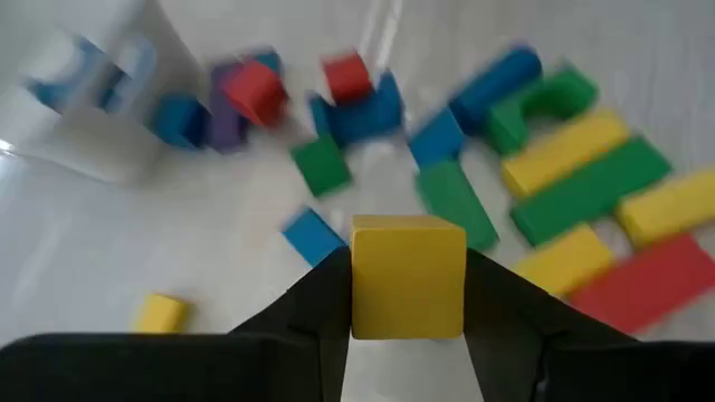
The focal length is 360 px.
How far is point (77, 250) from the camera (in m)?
0.268
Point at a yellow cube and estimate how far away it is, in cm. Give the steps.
Pixel: (164, 310)
Edge pixels: (142, 310), (183, 322)
Apparent size = sqrt((183 - 142)**2 + (322 - 310)**2) = 43 px
True size ~ 2.6 cm
Depth = focal length * true size / apparent size = 360 * 2.6 / 43 = 21.8 cm
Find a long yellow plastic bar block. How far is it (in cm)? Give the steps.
Pixel: (574, 257)
Edge pixels: (551, 242), (579, 286)
Apparent size = sqrt((579 - 551)**2 + (286 - 242)**2) = 52 px
True size ~ 2.7 cm
Depth = focal length * true size / apparent size = 360 * 2.7 / 52 = 18.7 cm
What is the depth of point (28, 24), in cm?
32.7
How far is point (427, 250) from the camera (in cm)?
9.4
